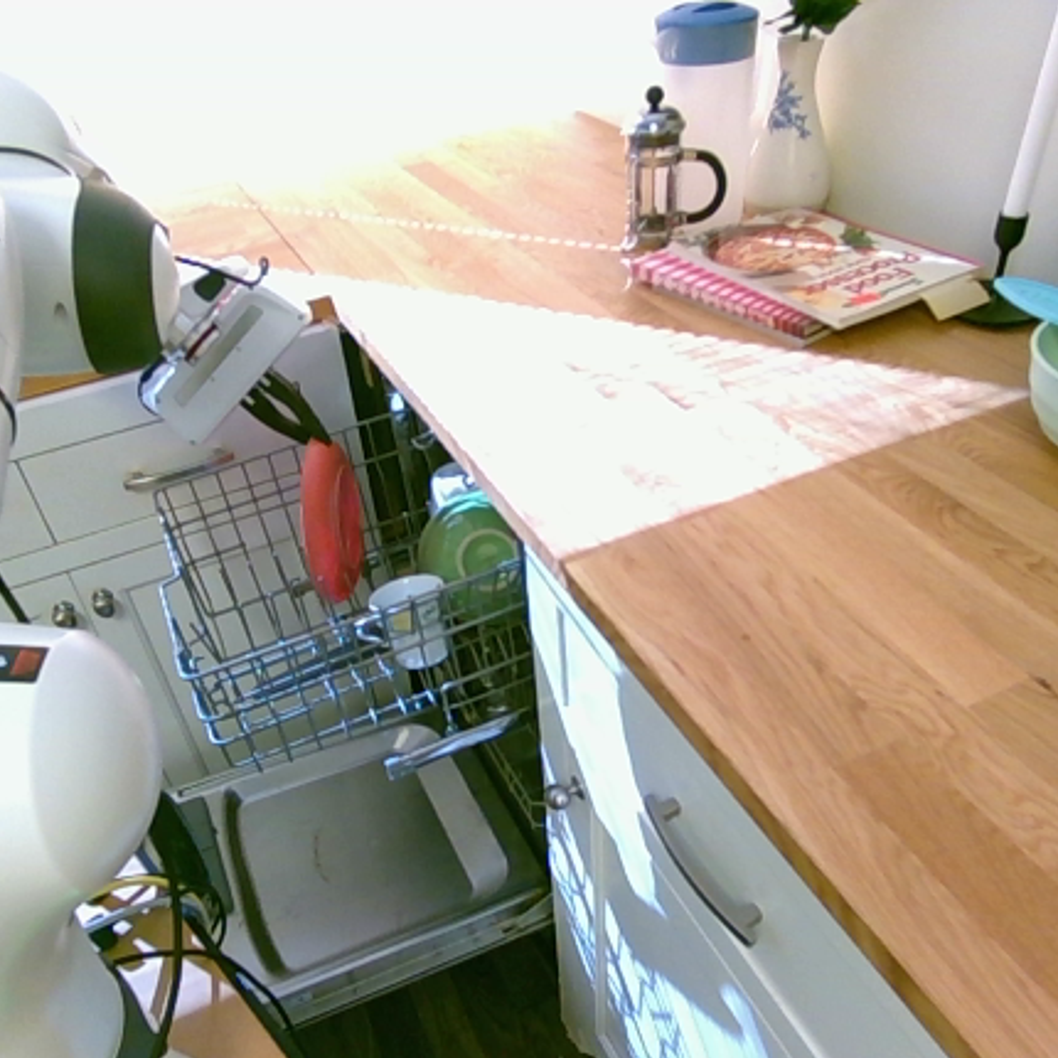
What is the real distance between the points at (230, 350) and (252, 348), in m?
0.024
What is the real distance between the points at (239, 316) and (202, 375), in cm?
7.7
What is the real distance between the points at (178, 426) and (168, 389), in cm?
4.1
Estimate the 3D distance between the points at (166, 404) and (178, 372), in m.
0.039
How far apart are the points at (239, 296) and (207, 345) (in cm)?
6.7
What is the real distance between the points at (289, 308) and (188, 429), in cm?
17.9
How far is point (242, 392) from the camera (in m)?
1.034
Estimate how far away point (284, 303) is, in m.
0.987
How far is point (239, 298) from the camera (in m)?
0.981
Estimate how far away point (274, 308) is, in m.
0.993
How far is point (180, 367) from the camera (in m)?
1.021
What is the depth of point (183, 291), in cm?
96.9
